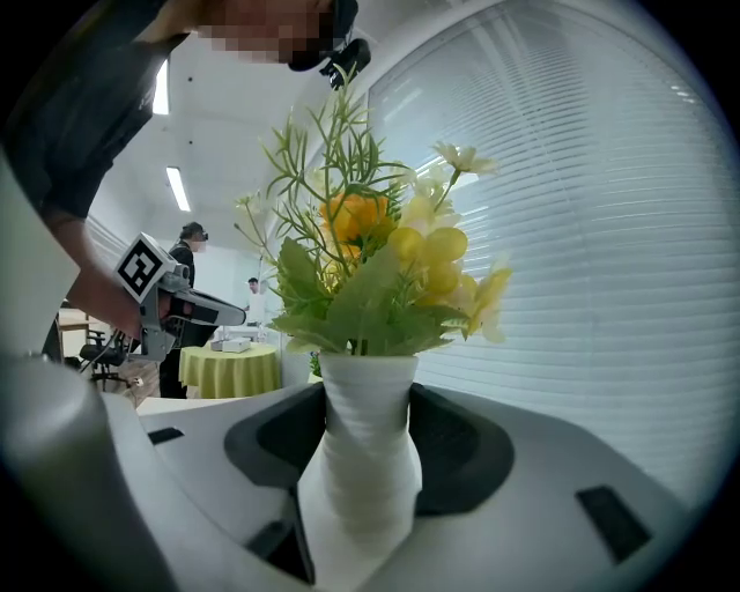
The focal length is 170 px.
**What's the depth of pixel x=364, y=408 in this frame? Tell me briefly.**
Maybe 8.4 cm.

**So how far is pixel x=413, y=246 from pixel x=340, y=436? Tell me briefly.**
Somewhere around 11.9 cm.

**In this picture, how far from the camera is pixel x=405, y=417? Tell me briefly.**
Maybe 9.2 cm.

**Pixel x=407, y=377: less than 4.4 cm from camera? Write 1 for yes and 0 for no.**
0

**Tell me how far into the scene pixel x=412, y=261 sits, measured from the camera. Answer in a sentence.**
The camera is 9.6 cm from pixel x=412, y=261.

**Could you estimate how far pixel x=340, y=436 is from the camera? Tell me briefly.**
Depth: 8.5 cm.

